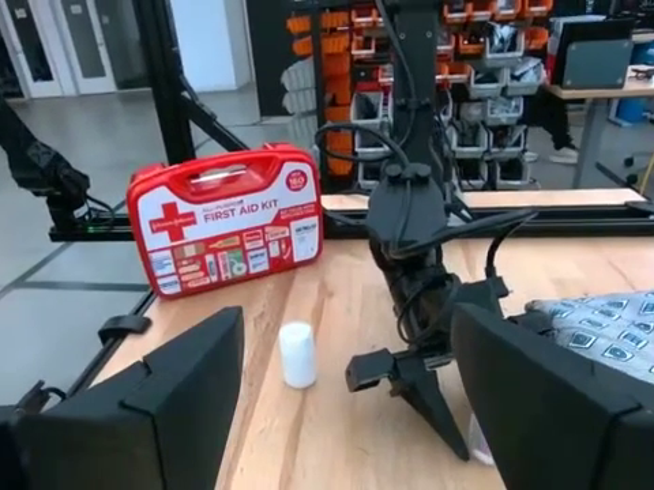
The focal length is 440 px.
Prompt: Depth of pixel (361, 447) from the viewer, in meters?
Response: 0.372 meters

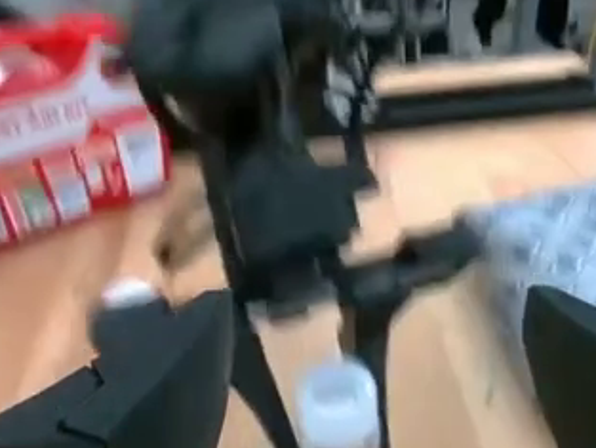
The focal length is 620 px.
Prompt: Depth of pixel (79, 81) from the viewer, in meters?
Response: 0.512 meters

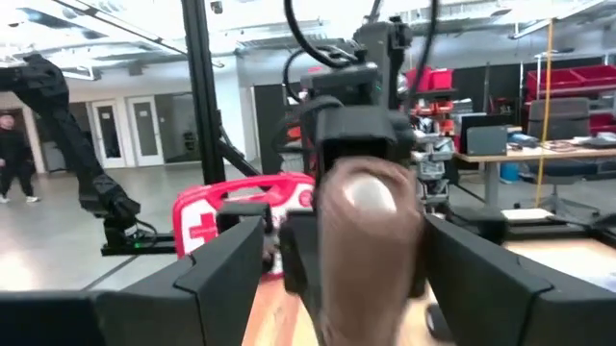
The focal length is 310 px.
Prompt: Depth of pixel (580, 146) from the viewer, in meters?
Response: 2.164 meters

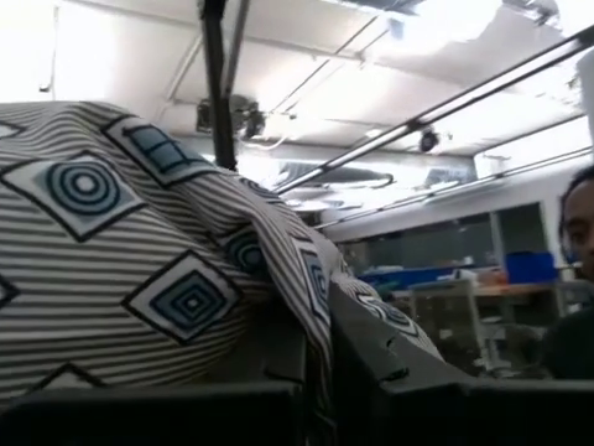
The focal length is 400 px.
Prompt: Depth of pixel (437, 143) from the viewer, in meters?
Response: 5.014 meters

